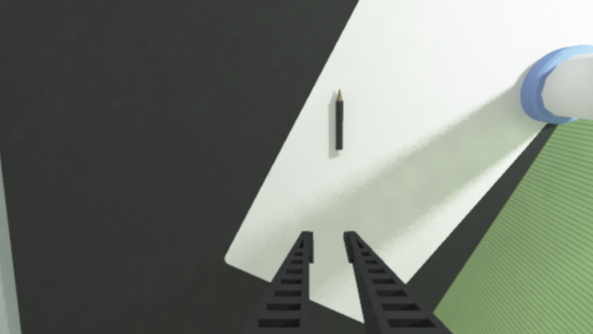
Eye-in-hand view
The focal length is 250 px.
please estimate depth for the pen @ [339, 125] Around 324 mm
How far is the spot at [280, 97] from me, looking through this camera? Around 329 mm
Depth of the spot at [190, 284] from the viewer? Around 439 mm
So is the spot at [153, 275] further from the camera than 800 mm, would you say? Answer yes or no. No
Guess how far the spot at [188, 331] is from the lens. Around 475 mm
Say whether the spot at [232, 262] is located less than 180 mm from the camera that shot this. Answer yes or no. No
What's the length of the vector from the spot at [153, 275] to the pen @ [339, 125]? Around 406 mm
